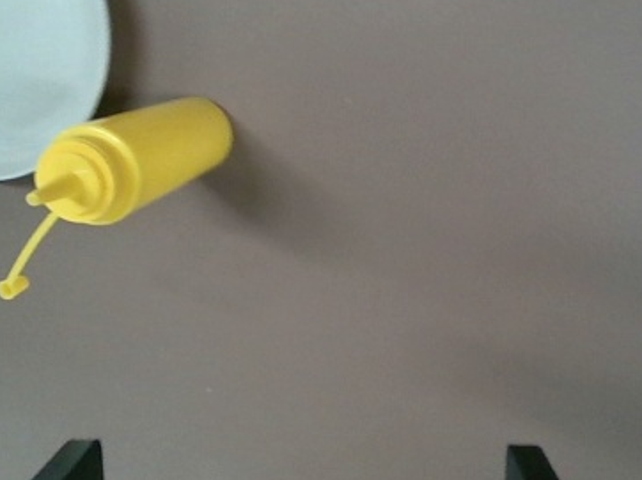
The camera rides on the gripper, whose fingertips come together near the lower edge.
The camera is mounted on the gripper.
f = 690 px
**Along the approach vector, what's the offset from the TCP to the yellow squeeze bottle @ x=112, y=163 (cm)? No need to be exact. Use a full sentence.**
The fingertips would come level with the yellow squeeze bottle @ x=112, y=163 after a forward move of 15cm.

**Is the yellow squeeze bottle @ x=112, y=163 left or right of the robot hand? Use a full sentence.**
To grasp the yellow squeeze bottle @ x=112, y=163, the jaws have to slide left.

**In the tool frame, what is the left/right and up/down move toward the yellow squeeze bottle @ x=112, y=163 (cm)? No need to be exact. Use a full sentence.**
The sideways and vertical offset from the gripper's axis to the yellow squeeze bottle @ x=112, y=163 is 9cm to the left and 6cm up.

